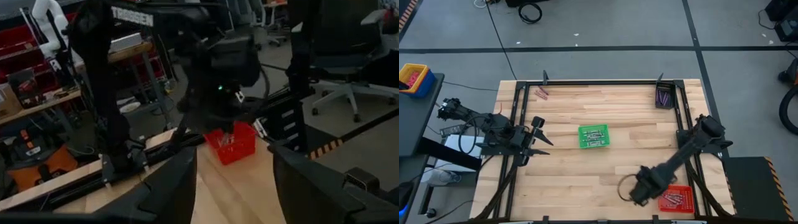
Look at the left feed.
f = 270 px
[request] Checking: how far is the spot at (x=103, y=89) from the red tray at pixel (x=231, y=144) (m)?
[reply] ~0.33 metres
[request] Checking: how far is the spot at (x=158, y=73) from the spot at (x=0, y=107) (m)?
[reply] ~1.85 metres
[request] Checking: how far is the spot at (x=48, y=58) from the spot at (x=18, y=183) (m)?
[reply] ~1.06 metres
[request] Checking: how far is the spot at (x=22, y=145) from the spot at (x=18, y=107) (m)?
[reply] ~0.34 metres
